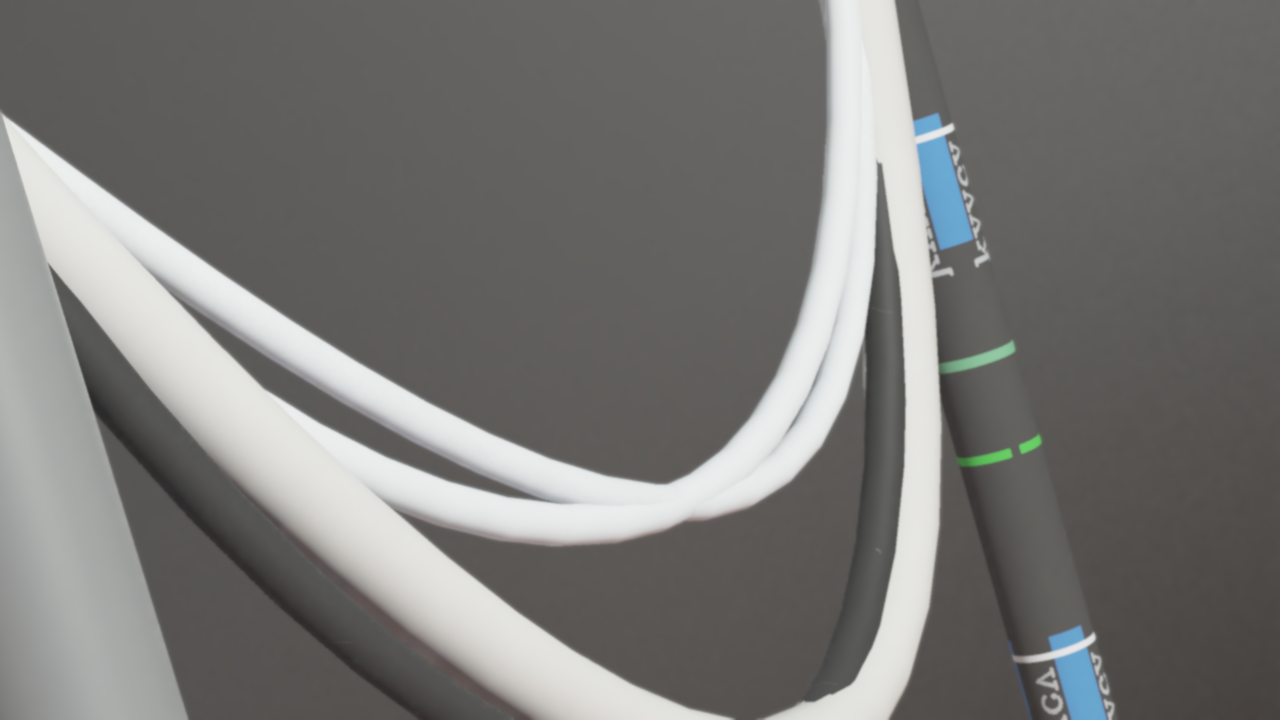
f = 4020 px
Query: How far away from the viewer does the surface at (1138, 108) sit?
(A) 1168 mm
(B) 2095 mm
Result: (A)
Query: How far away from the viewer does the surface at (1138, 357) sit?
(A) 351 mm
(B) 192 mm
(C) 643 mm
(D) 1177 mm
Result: (D)
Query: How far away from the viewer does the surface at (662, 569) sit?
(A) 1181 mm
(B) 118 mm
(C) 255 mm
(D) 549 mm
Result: (A)
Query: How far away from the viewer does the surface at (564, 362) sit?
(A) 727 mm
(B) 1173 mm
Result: (B)
